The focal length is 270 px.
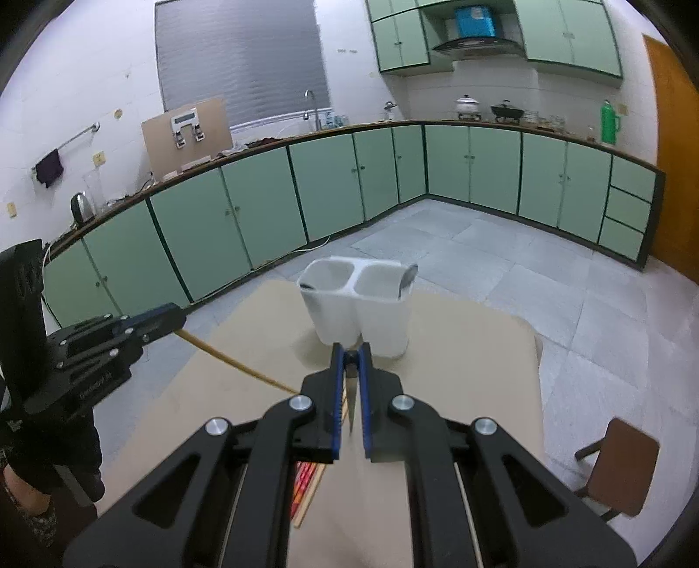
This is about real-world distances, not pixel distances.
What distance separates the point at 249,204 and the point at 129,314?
3.232 feet

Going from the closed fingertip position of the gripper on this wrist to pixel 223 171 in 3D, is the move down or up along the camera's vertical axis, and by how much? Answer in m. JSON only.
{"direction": "up", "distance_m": 0.668}

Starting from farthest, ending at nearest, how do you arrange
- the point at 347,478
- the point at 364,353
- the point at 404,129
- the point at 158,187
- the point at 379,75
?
the point at 379,75
the point at 404,129
the point at 158,187
the point at 347,478
the point at 364,353

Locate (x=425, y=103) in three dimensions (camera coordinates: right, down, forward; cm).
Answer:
(82.3, -201.3, 236.1)

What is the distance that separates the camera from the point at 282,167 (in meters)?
1.477

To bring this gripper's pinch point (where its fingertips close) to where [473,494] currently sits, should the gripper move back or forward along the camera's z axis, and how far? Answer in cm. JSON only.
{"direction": "back", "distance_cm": 7.5}

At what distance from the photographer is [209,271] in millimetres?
1437

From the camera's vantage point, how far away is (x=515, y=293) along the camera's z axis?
3.855ft

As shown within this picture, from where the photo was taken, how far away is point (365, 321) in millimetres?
353

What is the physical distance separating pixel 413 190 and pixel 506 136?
1011mm

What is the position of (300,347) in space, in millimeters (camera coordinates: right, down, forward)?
(-82, 99, 426)

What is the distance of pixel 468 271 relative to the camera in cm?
139.3

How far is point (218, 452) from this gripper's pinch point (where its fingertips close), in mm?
82

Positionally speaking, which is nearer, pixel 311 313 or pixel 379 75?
pixel 311 313

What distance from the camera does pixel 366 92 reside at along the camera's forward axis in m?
2.151

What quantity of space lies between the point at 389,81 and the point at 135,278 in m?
2.918

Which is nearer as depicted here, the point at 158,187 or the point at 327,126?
the point at 158,187

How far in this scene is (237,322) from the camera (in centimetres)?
49.8

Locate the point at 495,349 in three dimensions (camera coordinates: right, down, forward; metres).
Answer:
(0.221, 0.096, 0.358)

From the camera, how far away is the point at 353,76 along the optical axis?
199.3 cm

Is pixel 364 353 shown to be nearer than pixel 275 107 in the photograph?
Yes

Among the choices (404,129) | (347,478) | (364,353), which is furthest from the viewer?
(404,129)

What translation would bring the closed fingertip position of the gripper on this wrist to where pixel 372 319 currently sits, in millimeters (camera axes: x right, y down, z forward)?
(27, 5, 211)

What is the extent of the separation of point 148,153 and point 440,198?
2409mm

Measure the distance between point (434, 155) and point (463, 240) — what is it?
3.339ft

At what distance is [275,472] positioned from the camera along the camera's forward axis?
52 millimetres

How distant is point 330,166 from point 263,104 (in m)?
0.829
